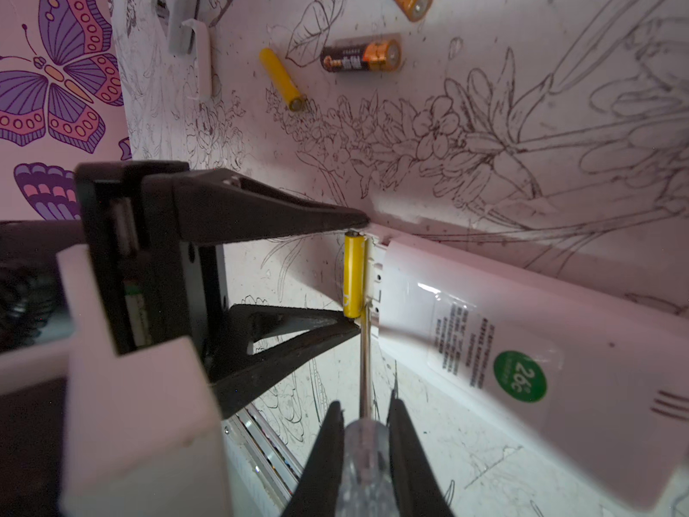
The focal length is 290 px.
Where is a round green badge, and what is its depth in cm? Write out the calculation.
Location: (519, 375)
Edge pixels: (506, 392), (533, 360)
Span in the image = sqrt((533 - 506)**2 + (392 - 360)**2) = 42 px
Real span ~ 1.4 cm
Depth = focal length * real span / span in the image = 290 * 1.4 / 42 = 9.7 cm
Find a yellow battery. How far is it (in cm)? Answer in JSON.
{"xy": [281, 81], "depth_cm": 17.0}
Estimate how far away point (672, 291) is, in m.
0.08
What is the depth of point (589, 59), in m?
0.08
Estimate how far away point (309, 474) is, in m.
0.06
